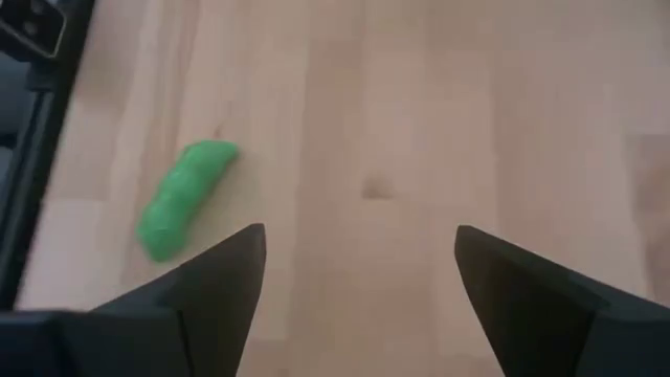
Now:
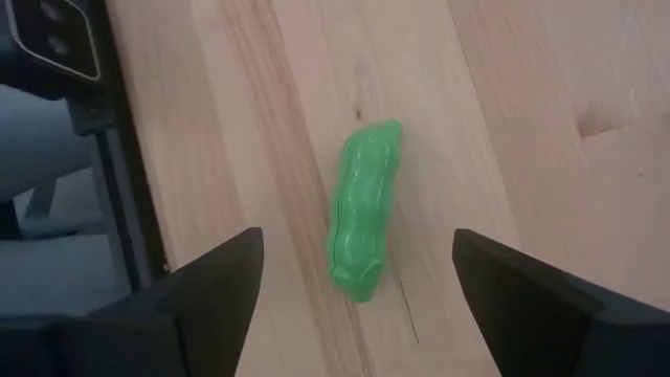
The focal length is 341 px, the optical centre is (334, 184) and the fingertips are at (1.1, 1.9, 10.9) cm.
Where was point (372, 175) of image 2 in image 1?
[190, 171]
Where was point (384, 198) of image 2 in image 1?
[193, 190]
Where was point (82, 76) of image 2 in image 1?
[40, 52]
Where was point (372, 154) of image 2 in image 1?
[196, 158]
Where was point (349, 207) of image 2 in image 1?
[165, 189]
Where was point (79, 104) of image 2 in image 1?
[36, 69]
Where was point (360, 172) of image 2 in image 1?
[184, 167]
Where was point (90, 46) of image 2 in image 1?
[58, 35]
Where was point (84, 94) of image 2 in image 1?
[43, 64]
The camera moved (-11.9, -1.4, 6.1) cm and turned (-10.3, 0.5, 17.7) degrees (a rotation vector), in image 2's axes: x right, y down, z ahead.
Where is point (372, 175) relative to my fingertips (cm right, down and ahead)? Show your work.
In image 1: (190, 171)
Lens distortion: small
With the camera's turn undone = (190, 171) rotated by (10.3, -0.5, -17.7) degrees = (178, 156)
Parallax in x = 178 - 372 = -194 px
Pixels from centre = 178 - 334 = -156 px
Depth = (focal length · move right - pixels from centre · move ahead) / parallax = (341 · (-11.9) - (-156) · 6.1) / (-194) = (-4057.9 - (-951.6)) / (-194) = -3106.3 / (-194) = 16.0 cm
Right of the camera = (x - centre x) · depth / focal length = (372 - 334) · 16.0 / 341 = 1.8 cm
Down from the camera = (y - centre y) · depth / focal length = (175 - 184) · 16.0 / 341 = -0.4 cm
Offset = (right, down, depth) - fingertips = (1.8, -0.4, 16.0) - (1.1, 1.9, 10.9) = (0.7, -2.3, 5.1) cm
Between the fingers? no
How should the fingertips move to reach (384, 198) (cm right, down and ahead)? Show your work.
In image 1: (193, 190)
Lens distortion: small
With the camera's turn undone = (193, 190) rotated by (10.3, -0.5, -17.7) degrees = (188, 173)
Parallax in x = 188 - 384 = -196 px
Pixels from centre = 188 - 334 = -146 px
Depth = (focal length · move right - pixels from centre · move ahead) / parallax = (341 · (-11.9) - (-146) · 6.1) / (-196) = (-4057.9 - (-890.6)) / (-196) = -3167.3 / (-196) = 16.2 cm
Right of the camera = (x - centre x) · depth / focal length = (384 - 334) · 16.2 / 341 = 2.4 cm
Down from the camera = (y - centre y) · depth / focal length = (198 - 184) · 16.2 / 341 = 0.7 cm
Offset = (right, down, depth) - fingertips = (2.4, 0.7, 16.2) - (1.1, 1.9, 10.9) = (1.3, -1.2, 5.3) cm
Between the fingers? no
